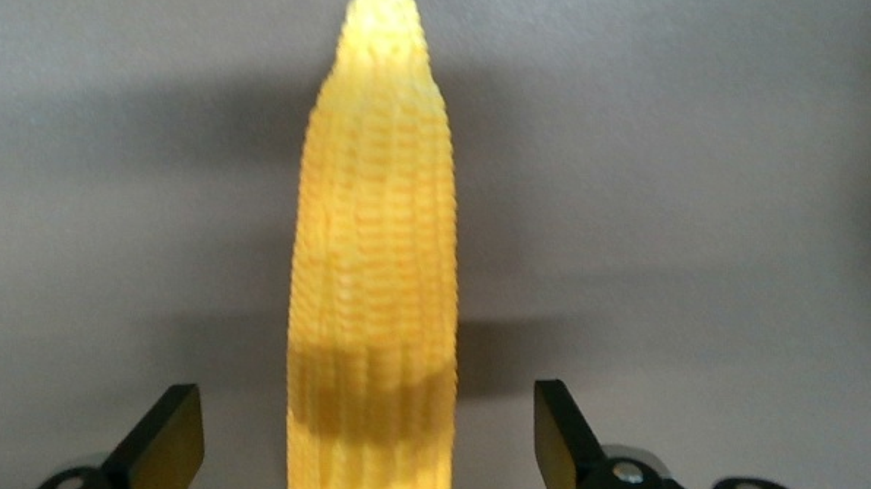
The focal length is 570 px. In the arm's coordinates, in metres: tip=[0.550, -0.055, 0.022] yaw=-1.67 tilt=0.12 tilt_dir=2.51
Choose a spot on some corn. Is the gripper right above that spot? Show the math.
Corn: pixel (371, 292)
Going straight down, the gripper lands at: (369, 390)
Gap right in the picture ≈ 0.003 m
Gap up in the picture ≈ 0.036 m
Picture right, in the arm's axes = (cos(yaw), sin(yaw)) = (cos(-1.67), sin(-1.67)) = (-0.099, -0.995)
Picture up, in the arm's axes = (-sin(yaw), cos(yaw)) = (0.995, -0.099)
Move = gap right × picture right + gap up × picture up = 0.003 × (-0.099, -0.995) + 0.036 × (0.995, -0.099) = (0.036, -0.007) m
Target = tip + move = (0.550, -0.055) + (0.036, -0.007) = (0.586, -0.062) m
Distance to move = √(0.036² + (-0.007)²) = 0.037 m
Lined up (within 0.02 m)? 0.037 ≥ 0.02, so no
